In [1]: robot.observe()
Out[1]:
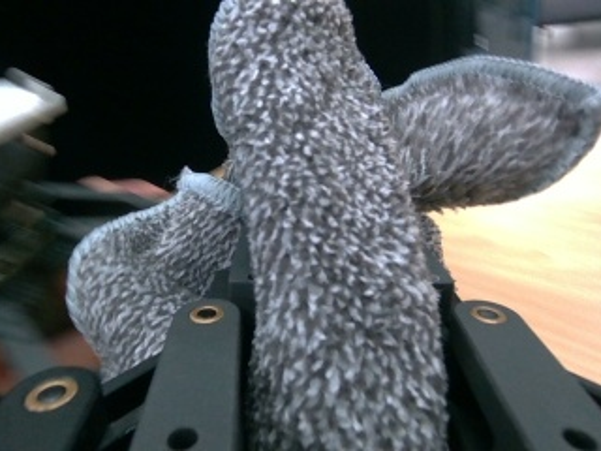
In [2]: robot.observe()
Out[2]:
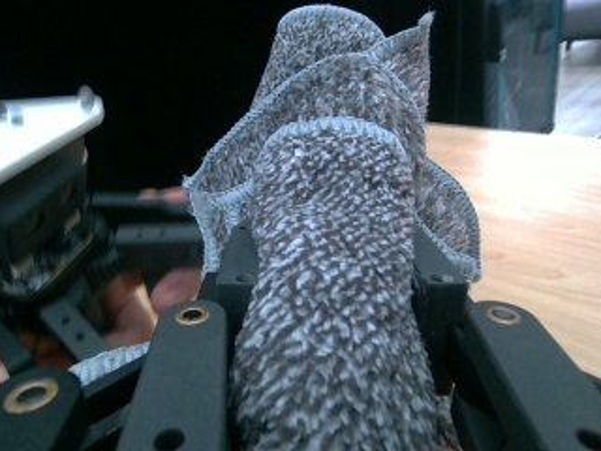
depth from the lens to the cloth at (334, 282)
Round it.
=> 7 centimetres
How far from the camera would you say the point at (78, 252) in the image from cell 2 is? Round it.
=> 17 centimetres
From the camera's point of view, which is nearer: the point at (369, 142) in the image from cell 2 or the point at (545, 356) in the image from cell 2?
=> the point at (545, 356) in the image from cell 2
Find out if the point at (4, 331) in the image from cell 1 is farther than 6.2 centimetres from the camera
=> yes
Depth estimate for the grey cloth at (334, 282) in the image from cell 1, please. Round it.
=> 7 centimetres
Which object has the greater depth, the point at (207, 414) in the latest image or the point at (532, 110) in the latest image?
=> the point at (532, 110) in the latest image
